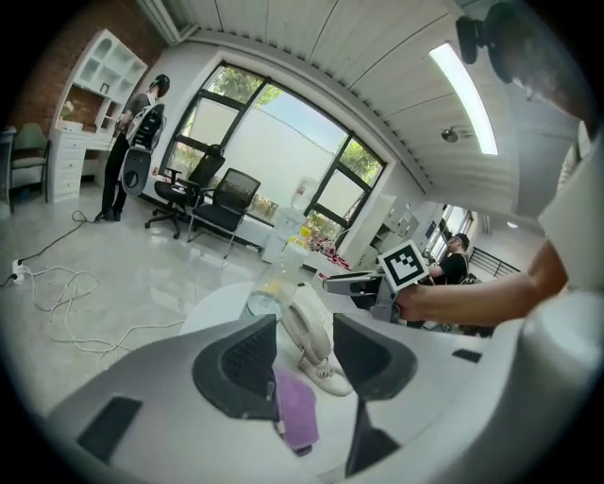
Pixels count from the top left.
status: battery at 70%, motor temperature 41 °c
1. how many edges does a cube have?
a cube has 12 edges.
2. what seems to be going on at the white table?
handling tabletop items with grippers
3. So how far away from us is the spot at x=307, y=325 in this picture?
0.31 m from the camera.
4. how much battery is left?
the battery is at 70%.
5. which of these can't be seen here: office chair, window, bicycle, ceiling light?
bicycle
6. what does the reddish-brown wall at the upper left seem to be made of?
brick
